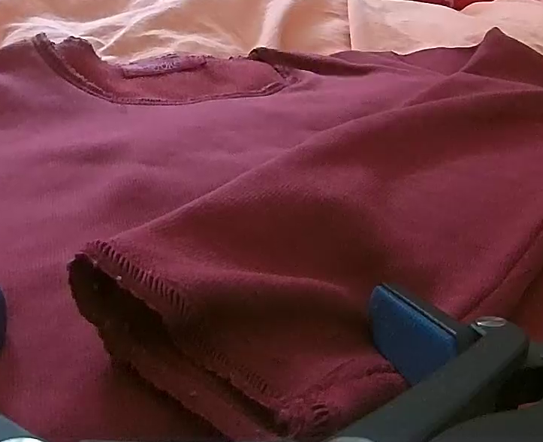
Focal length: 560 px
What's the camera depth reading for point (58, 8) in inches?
18.8 in
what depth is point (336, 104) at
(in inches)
12.7 in
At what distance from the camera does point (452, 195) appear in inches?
8.4 in
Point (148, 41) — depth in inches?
16.6 in
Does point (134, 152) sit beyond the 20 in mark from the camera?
No
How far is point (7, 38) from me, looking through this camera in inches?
15.7 in
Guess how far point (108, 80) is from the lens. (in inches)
14.2 in
